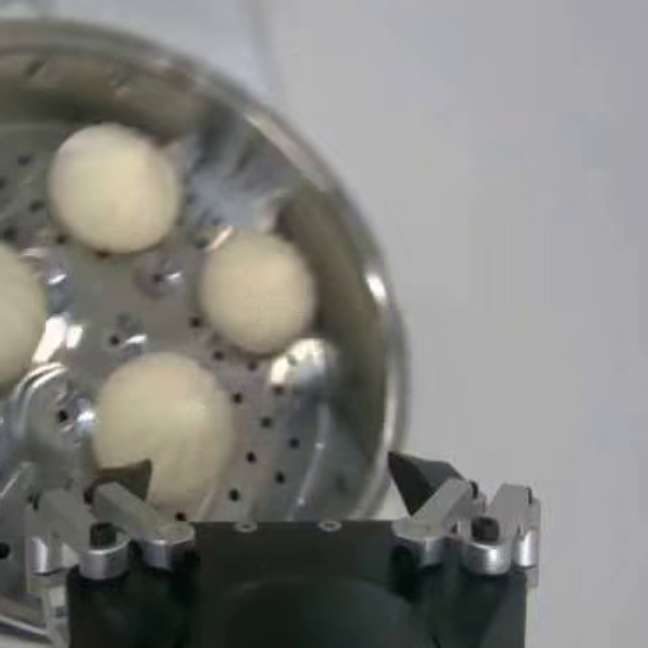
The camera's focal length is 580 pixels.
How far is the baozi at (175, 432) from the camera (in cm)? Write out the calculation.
Physical span ~ 7.2 cm
Edge pixels: (107, 382), (223, 468)
Apparent span = sqrt((223 - 107)**2 + (468 - 382)**2) = 144 px
Distance = focal length * physical span / apparent span = 580 * 7.2 / 144 = 29.0 cm
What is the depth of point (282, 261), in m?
0.336
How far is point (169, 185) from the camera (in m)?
0.338
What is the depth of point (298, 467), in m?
0.341
